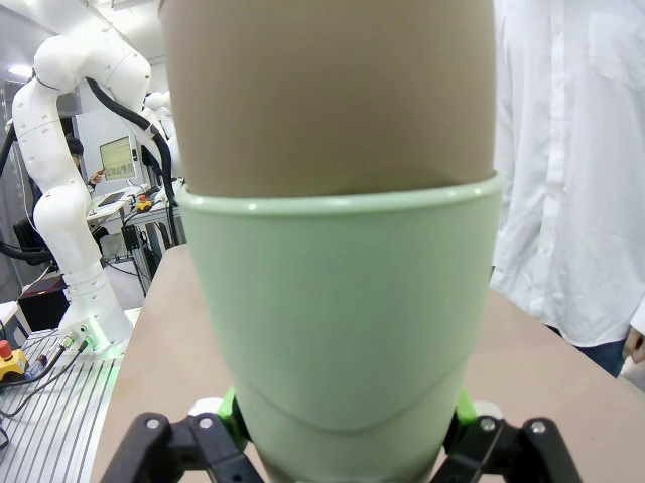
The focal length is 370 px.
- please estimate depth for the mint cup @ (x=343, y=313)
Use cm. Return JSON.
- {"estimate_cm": 6.4}
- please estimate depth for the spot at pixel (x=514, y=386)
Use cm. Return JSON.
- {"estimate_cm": 35.2}
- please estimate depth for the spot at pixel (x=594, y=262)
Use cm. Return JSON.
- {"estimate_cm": 45.6}
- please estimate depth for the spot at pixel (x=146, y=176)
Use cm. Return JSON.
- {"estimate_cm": 327.9}
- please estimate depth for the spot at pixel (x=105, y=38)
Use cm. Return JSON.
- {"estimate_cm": 60.3}
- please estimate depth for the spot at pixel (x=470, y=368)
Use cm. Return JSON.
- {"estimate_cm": 39.9}
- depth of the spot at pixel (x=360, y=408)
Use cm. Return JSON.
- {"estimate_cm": 7.5}
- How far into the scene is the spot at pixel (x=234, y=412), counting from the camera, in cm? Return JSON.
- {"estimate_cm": 10.2}
